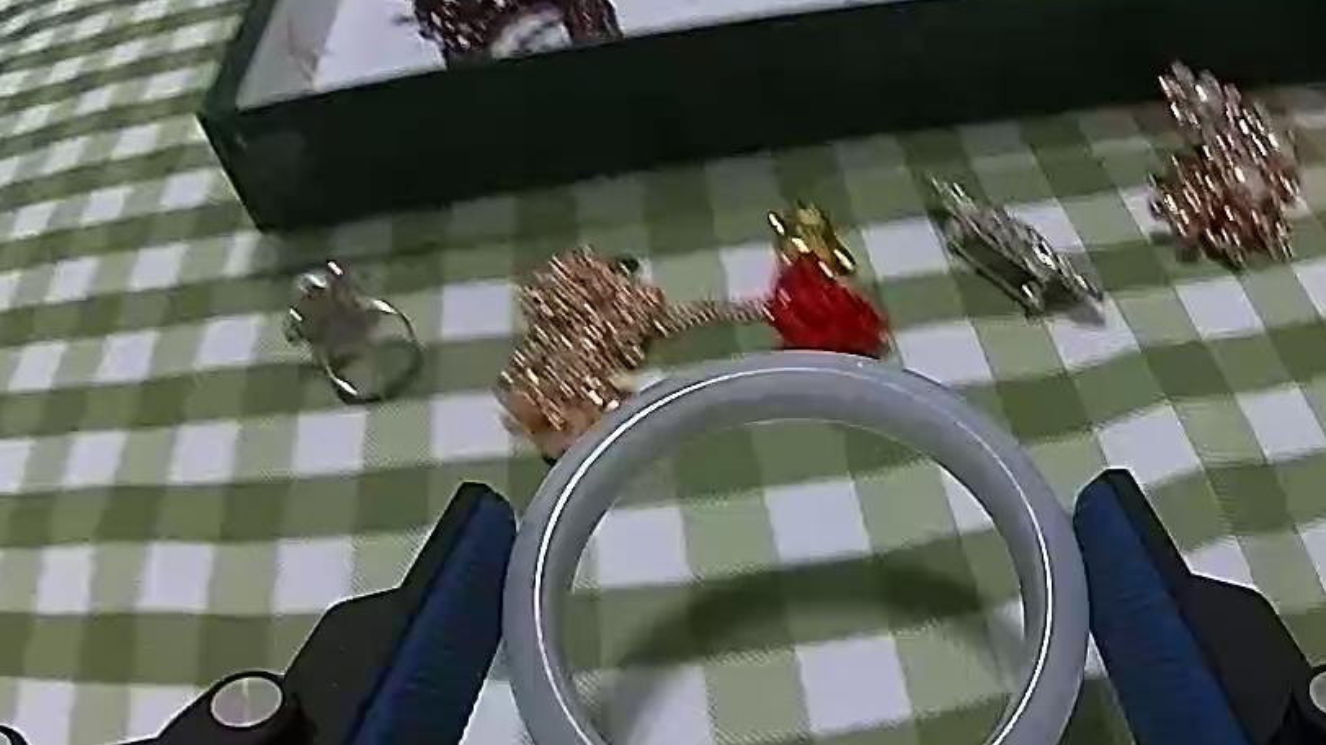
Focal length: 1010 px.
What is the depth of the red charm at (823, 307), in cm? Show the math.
Physical span ≈ 2.2 cm
Opposite edges: (770, 294), (885, 323)
Span in pixels = √((885 - 770)² + (323 - 294)²) = 119 px
Depth = focal length · physical span / span in pixels = 1010 · 2.2 / 119 = 18.7 cm
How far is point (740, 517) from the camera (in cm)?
15.9
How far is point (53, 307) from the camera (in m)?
0.199
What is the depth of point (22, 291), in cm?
20.4
